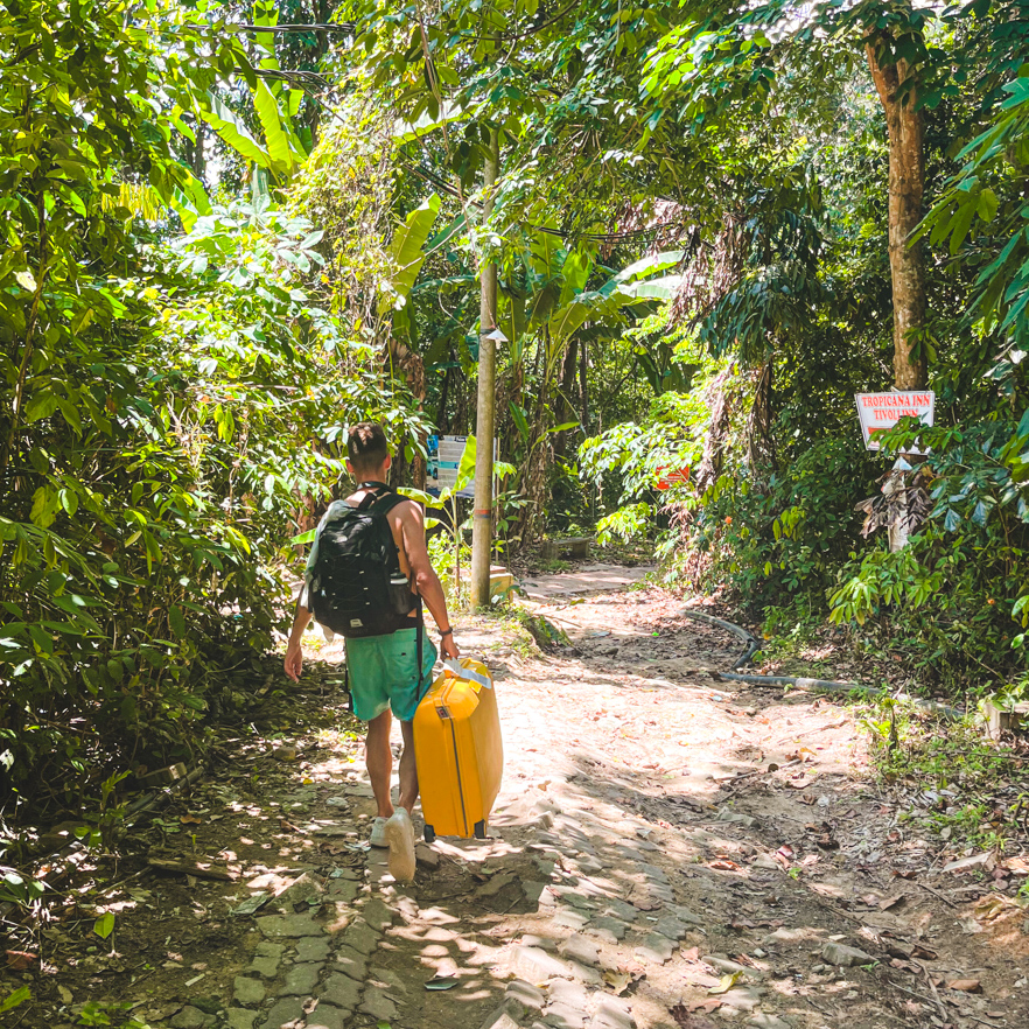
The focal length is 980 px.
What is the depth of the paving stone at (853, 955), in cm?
424.2
